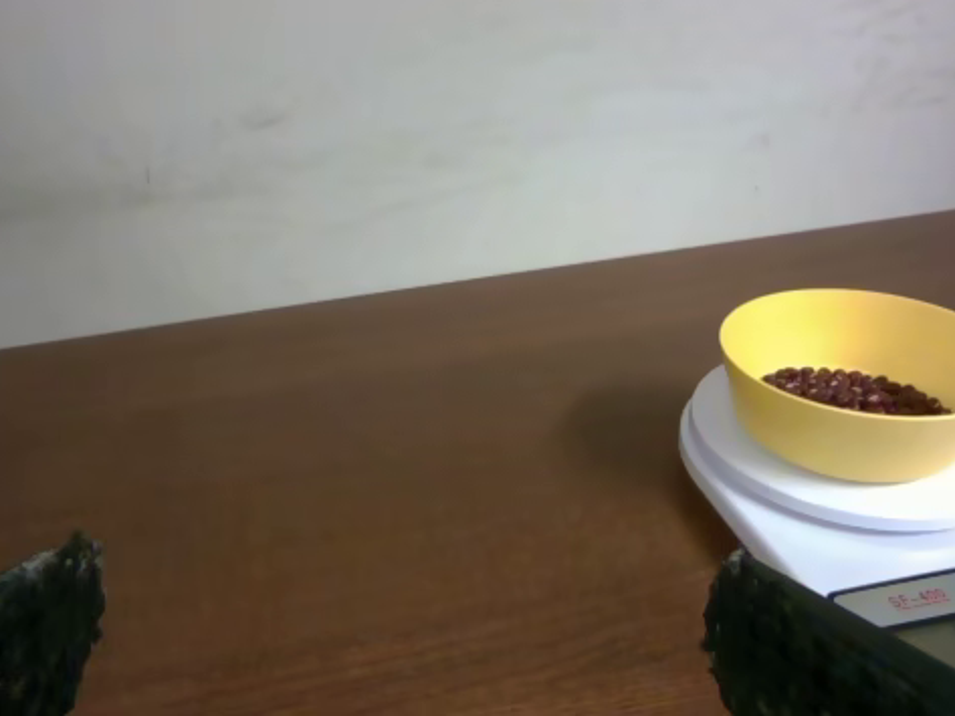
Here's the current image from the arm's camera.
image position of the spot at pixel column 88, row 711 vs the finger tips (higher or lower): Lower.
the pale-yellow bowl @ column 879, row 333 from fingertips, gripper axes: 24.7 centimeters right; 7.0 centimeters down; 24.4 centimeters forward.
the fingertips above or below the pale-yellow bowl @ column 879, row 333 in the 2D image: Below.
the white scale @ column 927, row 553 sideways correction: 21.5 centimeters right.
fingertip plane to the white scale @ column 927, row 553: 13.7 centimeters.
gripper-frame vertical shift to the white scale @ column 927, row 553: 12.2 centimeters down.
